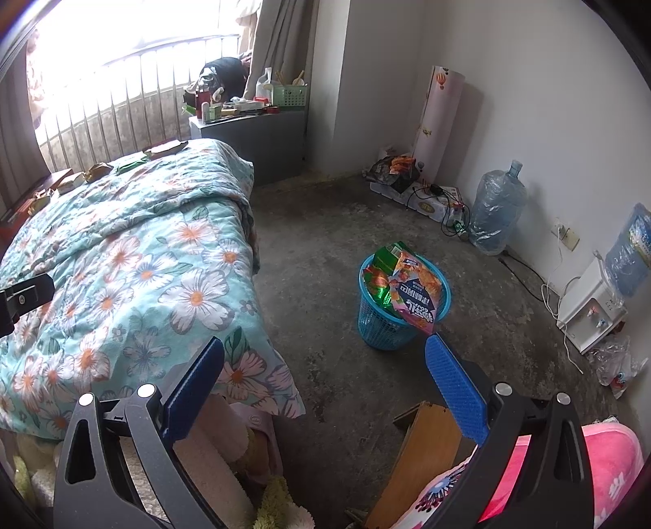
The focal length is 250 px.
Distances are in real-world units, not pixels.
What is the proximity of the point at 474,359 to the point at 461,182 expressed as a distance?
1068 millimetres

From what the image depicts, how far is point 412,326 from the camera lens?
541 millimetres

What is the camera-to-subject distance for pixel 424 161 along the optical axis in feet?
4.086

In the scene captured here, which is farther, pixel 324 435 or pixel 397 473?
pixel 324 435

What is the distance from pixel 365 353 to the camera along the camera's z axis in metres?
0.721

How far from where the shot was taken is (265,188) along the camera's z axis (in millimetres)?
1312

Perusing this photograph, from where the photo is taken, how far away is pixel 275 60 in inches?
41.67

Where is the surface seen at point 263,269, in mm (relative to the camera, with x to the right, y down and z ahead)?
(-221, 2, 916)

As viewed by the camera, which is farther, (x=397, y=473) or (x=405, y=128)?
(x=405, y=128)

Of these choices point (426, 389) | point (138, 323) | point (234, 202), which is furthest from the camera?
point (426, 389)

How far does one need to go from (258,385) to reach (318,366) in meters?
0.509

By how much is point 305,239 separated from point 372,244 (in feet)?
0.946

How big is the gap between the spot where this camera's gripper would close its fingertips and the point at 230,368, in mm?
109

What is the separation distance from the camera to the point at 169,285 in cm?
21.6

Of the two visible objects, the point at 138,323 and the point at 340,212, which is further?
the point at 340,212

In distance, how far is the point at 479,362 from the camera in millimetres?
700

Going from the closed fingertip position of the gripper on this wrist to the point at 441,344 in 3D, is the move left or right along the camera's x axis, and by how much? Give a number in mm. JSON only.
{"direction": "right", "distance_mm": 49}

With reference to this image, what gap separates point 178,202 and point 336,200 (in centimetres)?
104.0

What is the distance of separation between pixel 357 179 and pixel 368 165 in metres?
0.163

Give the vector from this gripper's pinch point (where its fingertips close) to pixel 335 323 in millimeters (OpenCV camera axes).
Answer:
(37, 137, 655)

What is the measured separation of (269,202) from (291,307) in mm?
644

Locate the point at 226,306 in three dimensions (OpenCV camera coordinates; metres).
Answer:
(-0.087, 0.034, 0.213)

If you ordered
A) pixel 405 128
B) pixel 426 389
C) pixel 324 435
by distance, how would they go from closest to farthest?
1. pixel 324 435
2. pixel 426 389
3. pixel 405 128

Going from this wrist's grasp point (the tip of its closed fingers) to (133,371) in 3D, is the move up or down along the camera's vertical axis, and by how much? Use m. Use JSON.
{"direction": "down", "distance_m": 0.053}

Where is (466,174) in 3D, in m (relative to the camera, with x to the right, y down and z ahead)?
(0.855, -0.561, 1.244)

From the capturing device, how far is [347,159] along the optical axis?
1402 millimetres

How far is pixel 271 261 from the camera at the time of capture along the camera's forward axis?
94.8 centimetres
